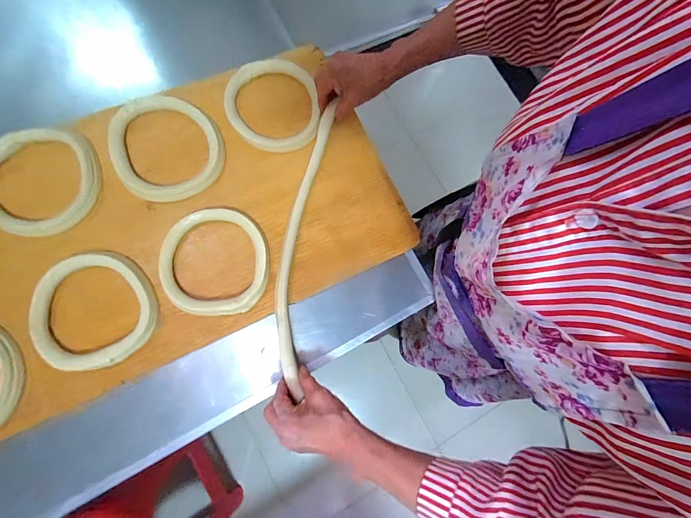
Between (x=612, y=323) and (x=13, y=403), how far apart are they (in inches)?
26.46

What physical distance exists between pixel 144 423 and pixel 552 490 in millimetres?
490

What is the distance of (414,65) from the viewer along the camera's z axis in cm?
41.7

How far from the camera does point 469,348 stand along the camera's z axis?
1.400ft

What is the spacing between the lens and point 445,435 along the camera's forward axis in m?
1.248

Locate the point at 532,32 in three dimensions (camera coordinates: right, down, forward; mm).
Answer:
(216, -262, 352)

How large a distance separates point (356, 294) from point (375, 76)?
321mm

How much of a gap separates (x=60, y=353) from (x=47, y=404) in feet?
0.247

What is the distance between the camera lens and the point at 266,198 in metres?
0.499

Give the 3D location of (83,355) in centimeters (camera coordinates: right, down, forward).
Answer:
(-36.3, 13.4, 42.2)

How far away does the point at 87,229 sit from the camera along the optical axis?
464 millimetres

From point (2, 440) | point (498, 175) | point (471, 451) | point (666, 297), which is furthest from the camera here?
point (471, 451)

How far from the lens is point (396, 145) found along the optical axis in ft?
4.907

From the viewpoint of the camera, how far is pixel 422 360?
0.628m

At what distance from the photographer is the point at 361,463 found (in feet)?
1.080

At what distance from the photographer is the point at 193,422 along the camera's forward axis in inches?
17.00

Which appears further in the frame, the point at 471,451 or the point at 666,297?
the point at 471,451

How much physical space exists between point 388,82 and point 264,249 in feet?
1.009

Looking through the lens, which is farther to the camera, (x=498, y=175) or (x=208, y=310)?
(x=208, y=310)

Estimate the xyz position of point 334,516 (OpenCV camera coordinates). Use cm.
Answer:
(-4.1, 97.0, 115.0)

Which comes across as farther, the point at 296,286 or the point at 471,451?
the point at 471,451

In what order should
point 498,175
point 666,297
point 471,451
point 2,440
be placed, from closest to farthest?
point 666,297 < point 498,175 < point 2,440 < point 471,451

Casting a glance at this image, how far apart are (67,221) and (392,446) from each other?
1.821 ft
